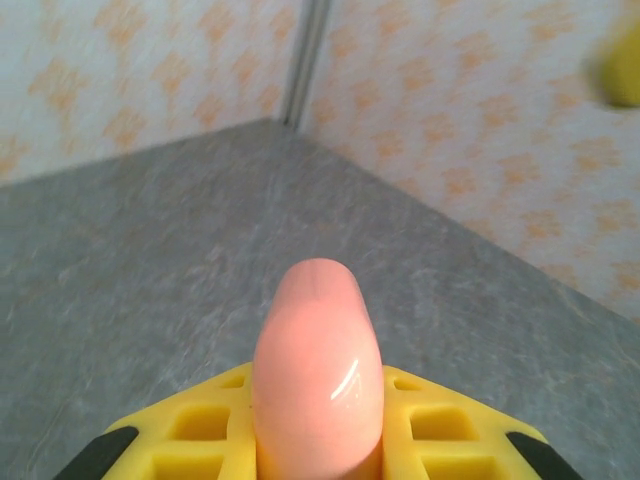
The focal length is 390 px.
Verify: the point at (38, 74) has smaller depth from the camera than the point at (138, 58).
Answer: yes
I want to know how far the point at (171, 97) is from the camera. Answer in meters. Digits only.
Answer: 0.536
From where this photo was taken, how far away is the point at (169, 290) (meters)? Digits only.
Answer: 0.367
